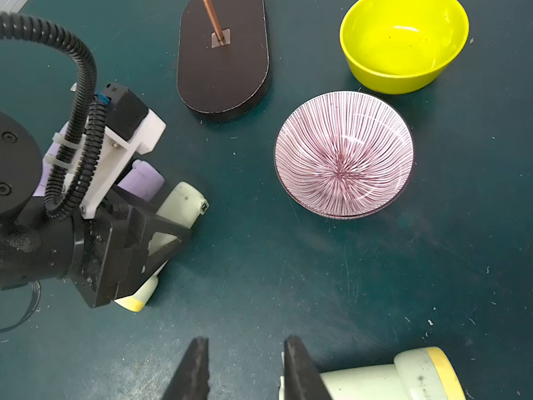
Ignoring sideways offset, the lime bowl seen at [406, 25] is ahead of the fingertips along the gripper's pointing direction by 32.8 cm.
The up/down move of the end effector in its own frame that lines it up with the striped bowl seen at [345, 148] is 2.8 cm down.
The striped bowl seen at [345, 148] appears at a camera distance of 31.5 cm.
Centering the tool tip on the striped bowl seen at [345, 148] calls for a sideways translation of 10.3 cm to the right.
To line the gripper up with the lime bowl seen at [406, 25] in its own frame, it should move 18.5 cm to the right and 7.3 cm up.
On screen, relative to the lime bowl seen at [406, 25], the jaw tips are lower.
